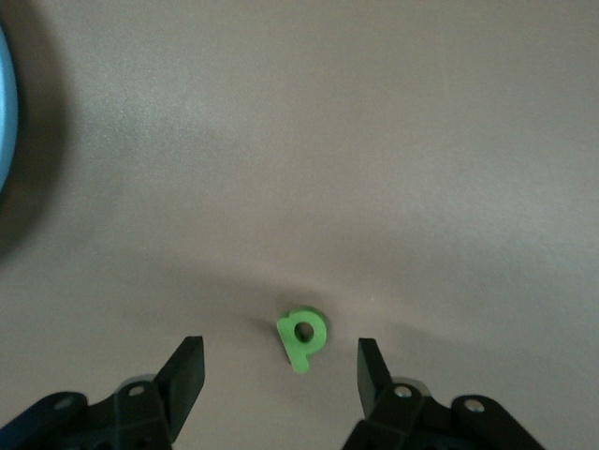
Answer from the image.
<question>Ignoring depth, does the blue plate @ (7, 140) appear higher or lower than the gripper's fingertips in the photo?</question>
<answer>Higher.</answer>
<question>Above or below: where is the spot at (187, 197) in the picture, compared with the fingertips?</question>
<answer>Above.</answer>
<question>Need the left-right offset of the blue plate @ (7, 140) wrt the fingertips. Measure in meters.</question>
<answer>0.12 m left.</answer>
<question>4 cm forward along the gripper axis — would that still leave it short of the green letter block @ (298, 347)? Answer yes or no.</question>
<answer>No.</answer>
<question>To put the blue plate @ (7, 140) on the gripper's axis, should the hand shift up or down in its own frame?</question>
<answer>Up.</answer>
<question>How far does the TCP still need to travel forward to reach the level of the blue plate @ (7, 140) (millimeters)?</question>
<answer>6 mm.</answer>
